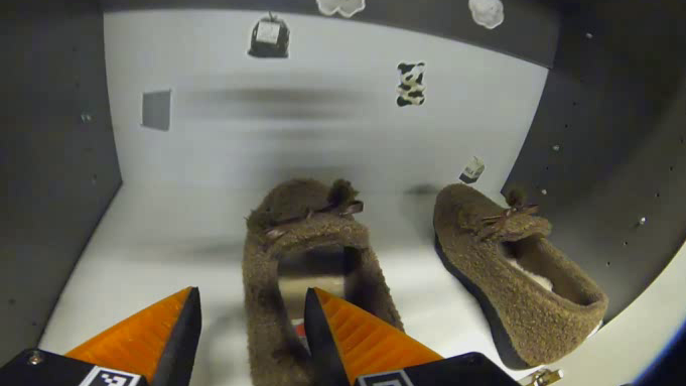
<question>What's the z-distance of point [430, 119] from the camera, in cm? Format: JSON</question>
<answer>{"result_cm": 32.5}</answer>
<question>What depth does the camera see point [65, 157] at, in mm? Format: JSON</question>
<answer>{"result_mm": 164}</answer>
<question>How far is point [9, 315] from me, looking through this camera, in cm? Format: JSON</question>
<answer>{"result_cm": 9.2}</answer>
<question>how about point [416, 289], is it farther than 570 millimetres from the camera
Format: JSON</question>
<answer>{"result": false}</answer>
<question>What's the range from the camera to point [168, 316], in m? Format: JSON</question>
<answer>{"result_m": 0.105}</answer>
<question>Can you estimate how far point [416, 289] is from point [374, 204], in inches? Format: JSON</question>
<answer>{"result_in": 4.9}</answer>
